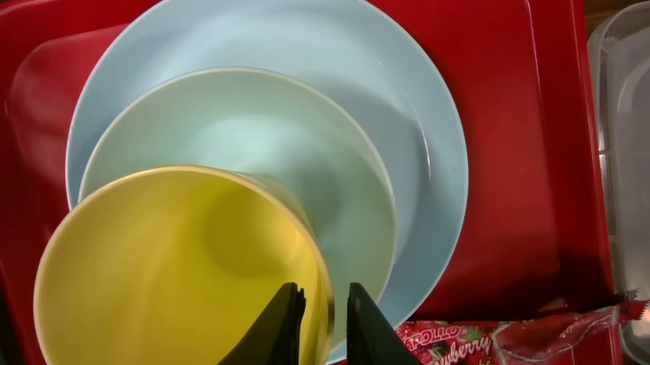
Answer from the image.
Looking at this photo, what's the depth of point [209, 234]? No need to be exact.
15 cm
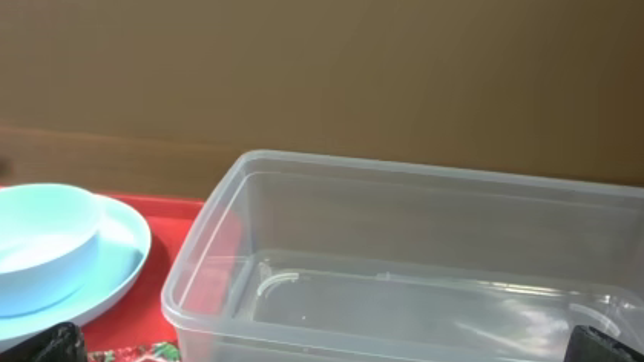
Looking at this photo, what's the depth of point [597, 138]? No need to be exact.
60 cm
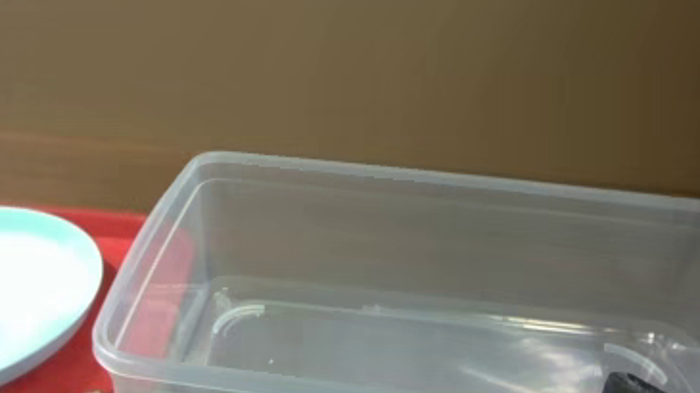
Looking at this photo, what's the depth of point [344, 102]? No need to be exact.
61 cm
